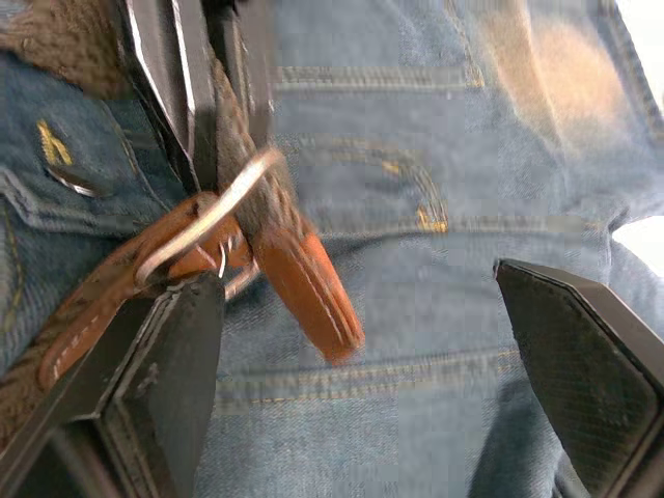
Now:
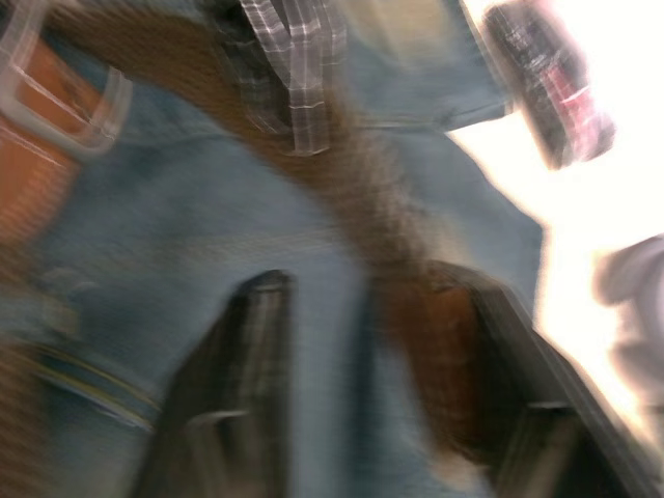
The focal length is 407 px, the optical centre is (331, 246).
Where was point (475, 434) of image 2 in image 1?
on the gripper
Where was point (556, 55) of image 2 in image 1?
out of view
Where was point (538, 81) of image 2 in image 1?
out of view
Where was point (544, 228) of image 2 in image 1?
out of view
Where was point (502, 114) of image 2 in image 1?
out of view
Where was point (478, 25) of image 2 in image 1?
[657, 92]
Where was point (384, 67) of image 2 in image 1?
[545, 155]
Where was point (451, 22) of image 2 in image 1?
[626, 91]
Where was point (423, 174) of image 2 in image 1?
hidden
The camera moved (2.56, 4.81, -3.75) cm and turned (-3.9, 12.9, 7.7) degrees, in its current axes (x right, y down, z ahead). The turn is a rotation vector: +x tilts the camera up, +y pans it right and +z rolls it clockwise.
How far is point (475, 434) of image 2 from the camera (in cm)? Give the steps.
Same point in image 1: it moves with the camera, so can't triangulate
Depth by eye ≈ 6.9 cm
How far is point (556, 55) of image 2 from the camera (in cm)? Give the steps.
Same point in image 1: out of view, so can't triangulate
Depth by eye ≈ 47.0 cm
